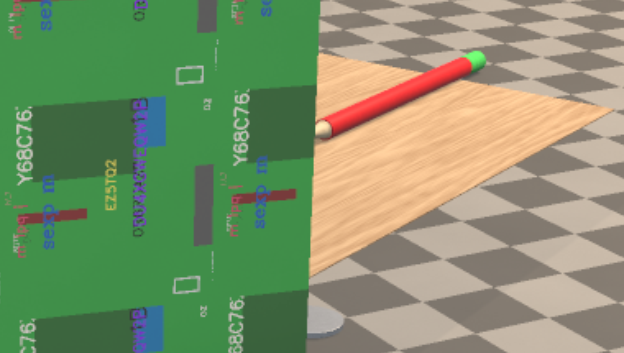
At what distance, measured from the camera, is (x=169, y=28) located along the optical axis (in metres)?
0.45

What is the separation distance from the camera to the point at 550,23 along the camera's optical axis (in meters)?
0.95

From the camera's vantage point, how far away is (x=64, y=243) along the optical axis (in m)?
0.46

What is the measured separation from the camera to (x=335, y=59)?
866 millimetres

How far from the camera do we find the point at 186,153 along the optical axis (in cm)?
45.9

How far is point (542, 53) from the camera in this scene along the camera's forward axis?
0.89 metres

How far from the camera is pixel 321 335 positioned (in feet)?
1.84

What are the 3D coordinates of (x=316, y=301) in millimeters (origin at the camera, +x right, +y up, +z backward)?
(1, -39, -589)

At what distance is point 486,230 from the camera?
657 millimetres
